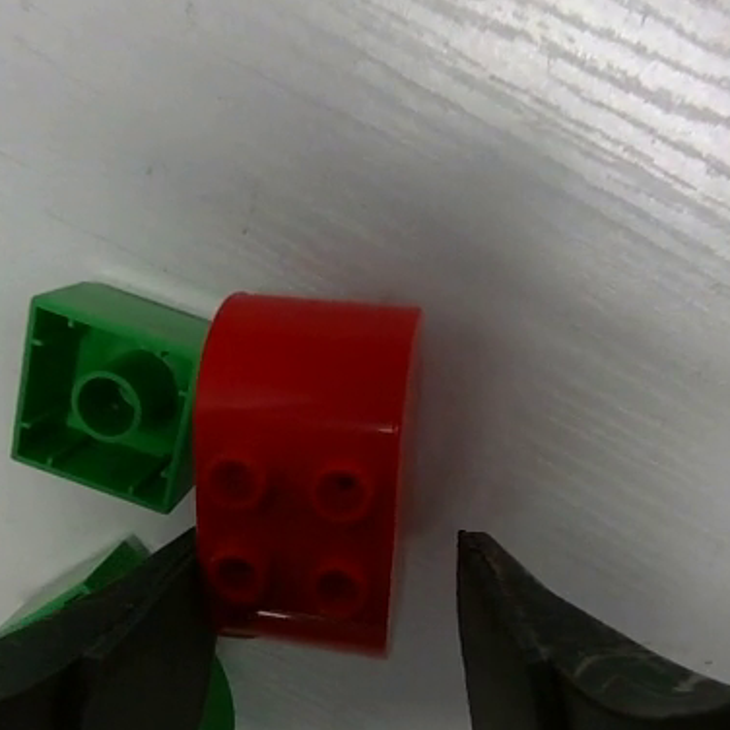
1. Would 'it's to the left of the red lego seen at (303, 404)' be a correct hint for locating the half-hidden green lego seen at (103, 406) in this photo?
yes
2. In the camera image, is it false that the half-hidden green lego seen at (103, 406) isn't on the red lego seen at (303, 404)'s left?
yes
